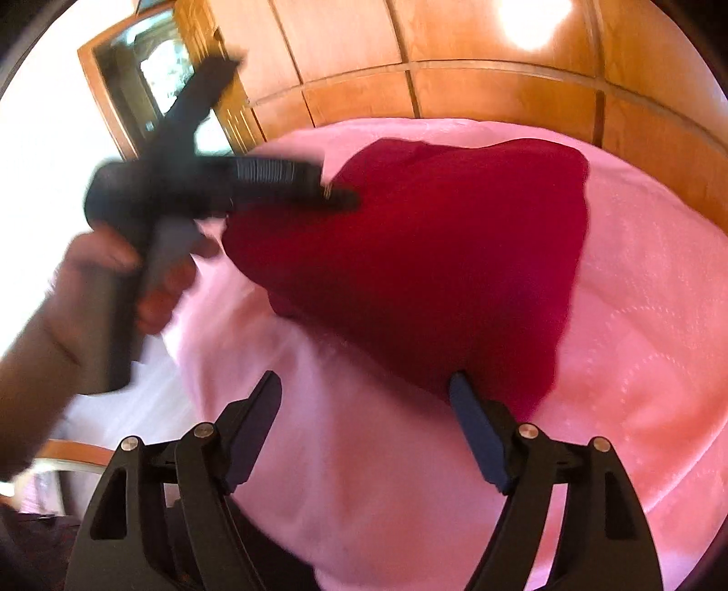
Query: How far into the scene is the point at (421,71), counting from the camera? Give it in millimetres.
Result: Roughly 405 mm from the viewpoint.
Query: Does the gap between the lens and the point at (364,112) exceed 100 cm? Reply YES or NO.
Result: NO
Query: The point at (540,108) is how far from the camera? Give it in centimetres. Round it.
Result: The camera is 32 cm from the point at (540,108).
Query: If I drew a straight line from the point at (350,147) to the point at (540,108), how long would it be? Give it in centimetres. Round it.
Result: approx 35 cm
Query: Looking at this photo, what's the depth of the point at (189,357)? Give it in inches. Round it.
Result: That's 9 in.
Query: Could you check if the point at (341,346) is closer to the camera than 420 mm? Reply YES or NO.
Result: YES
